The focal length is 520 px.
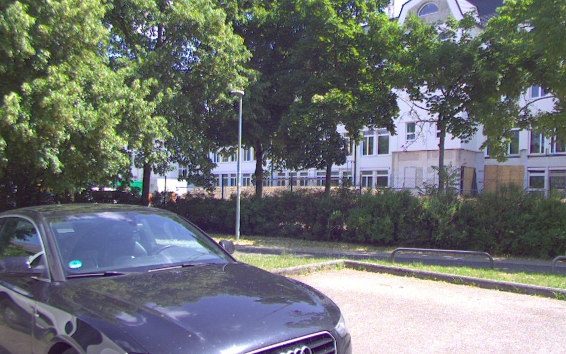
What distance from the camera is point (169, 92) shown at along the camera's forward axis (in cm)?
1757

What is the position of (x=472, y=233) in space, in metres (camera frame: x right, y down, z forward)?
(5.35, 1.55, 14.69)

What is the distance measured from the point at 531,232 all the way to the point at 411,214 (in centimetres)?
328

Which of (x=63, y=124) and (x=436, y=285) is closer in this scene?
(x=436, y=285)

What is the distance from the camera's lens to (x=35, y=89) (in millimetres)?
10368

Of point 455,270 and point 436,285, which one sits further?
point 455,270

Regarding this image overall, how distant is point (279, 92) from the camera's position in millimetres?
18559

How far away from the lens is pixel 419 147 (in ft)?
160

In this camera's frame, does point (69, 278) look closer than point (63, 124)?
Yes

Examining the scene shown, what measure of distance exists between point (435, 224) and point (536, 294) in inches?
271

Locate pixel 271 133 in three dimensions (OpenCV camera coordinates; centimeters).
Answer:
(-43, -158, 1992)

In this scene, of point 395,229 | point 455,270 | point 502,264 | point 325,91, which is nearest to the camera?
point 455,270

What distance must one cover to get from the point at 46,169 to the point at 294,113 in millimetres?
7791

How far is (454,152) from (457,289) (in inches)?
1601

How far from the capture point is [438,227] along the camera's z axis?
14684 mm

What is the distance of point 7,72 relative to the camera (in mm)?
10203

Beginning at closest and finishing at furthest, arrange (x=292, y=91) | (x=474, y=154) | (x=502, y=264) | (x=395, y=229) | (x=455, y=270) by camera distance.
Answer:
1. (x=455, y=270)
2. (x=502, y=264)
3. (x=395, y=229)
4. (x=292, y=91)
5. (x=474, y=154)

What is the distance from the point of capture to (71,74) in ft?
39.4

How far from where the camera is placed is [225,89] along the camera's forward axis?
17.2m

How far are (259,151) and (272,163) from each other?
1095 mm

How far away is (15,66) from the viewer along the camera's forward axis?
33.7 feet

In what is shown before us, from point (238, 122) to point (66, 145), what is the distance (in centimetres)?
782

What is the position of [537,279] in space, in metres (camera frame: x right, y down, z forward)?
(4.11, 1.59, 8.39)
